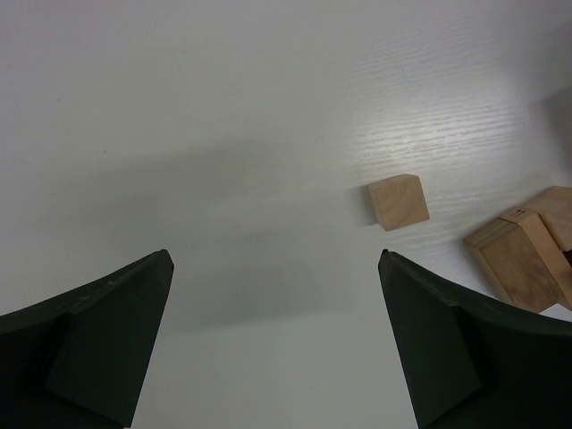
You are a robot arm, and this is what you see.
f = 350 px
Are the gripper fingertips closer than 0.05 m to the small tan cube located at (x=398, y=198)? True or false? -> False.
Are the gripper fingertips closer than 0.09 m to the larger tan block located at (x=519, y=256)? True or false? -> False.
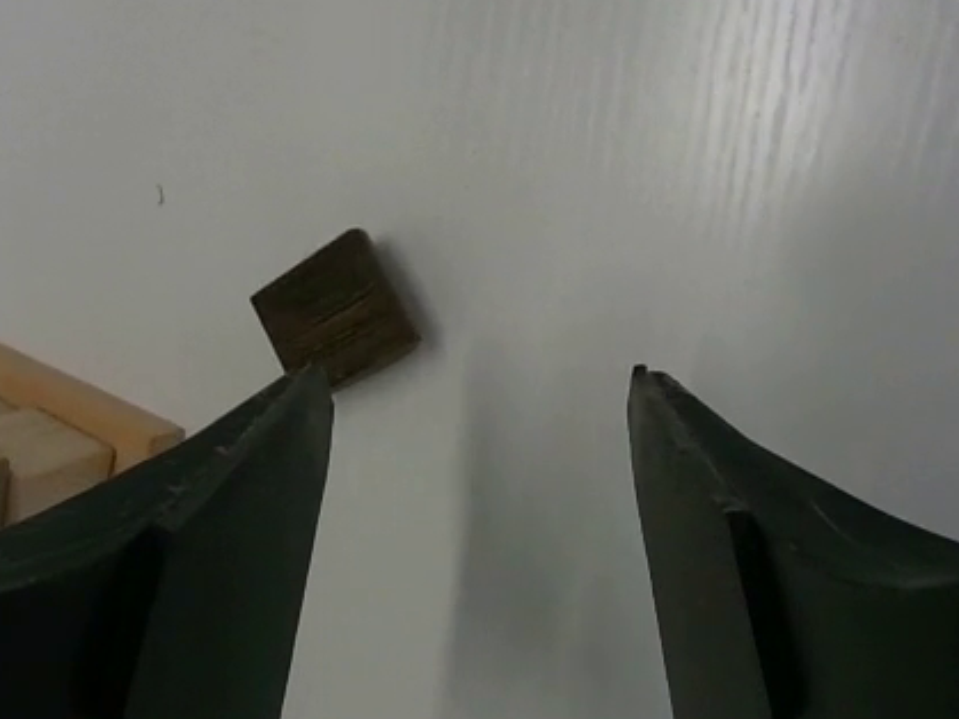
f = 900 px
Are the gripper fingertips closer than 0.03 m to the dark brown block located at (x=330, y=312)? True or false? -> False.
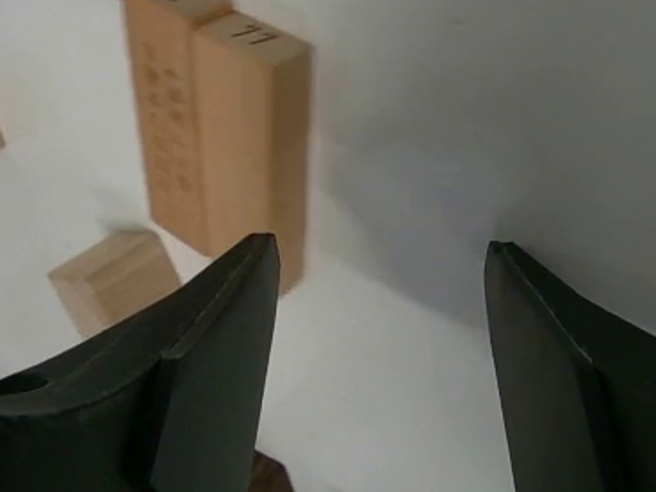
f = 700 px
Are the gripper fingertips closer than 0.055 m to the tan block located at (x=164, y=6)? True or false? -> False.
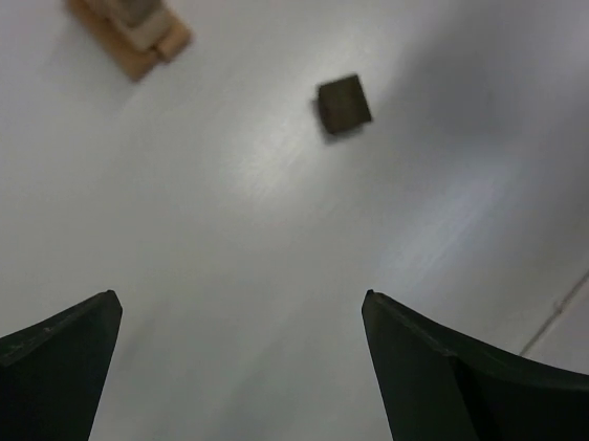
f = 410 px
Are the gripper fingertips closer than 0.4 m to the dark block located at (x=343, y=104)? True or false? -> True.
